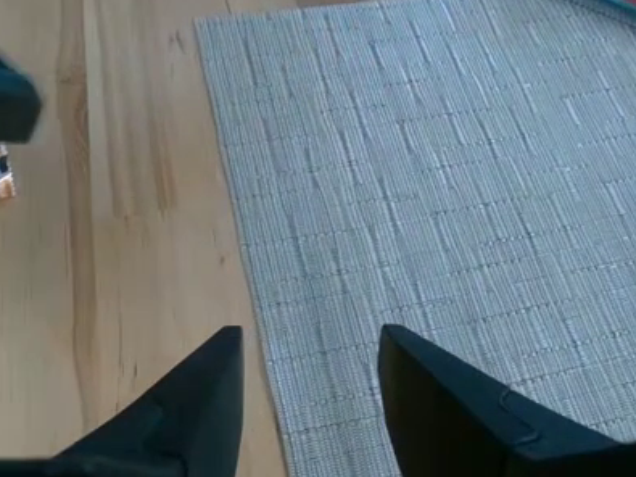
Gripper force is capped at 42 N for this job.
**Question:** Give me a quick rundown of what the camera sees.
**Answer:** Two dark gripper fingers reach in from the bottom over a wooden surface with a woven, blue-grey mat on it. Small parts of other objects poke in at the left edge and the top right corner.

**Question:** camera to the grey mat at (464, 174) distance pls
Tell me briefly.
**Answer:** I'd say 0.277 m.

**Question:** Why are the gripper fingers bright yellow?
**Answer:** They aren't yellow; they're dark, close to black.

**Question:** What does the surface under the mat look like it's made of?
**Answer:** It looks like light-coloured wood.

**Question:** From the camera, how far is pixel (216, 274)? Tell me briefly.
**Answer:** It's 0.233 m away.

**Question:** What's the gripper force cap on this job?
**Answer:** The cap is 42 N.

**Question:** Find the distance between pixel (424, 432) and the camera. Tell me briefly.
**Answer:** Its depth is about 0.081 m.

